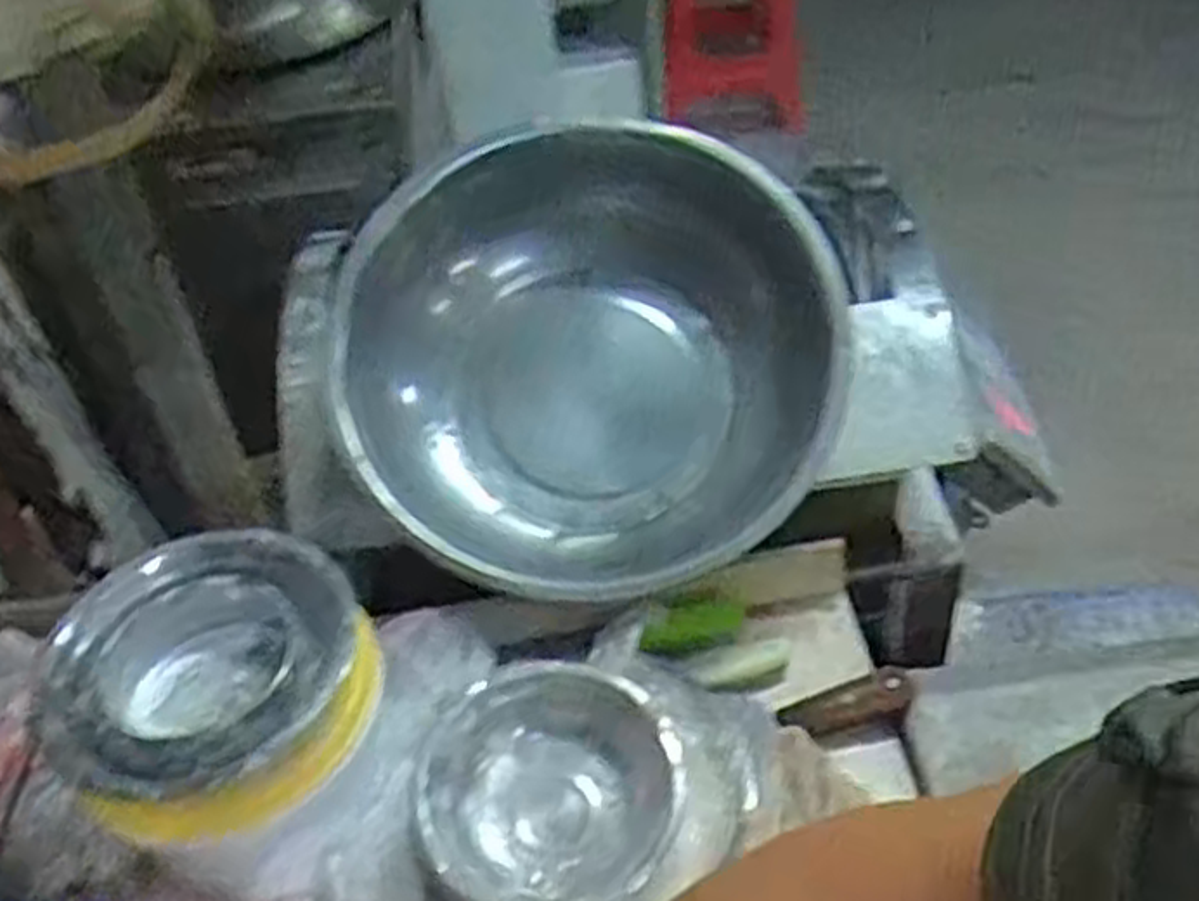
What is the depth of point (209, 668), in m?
0.65
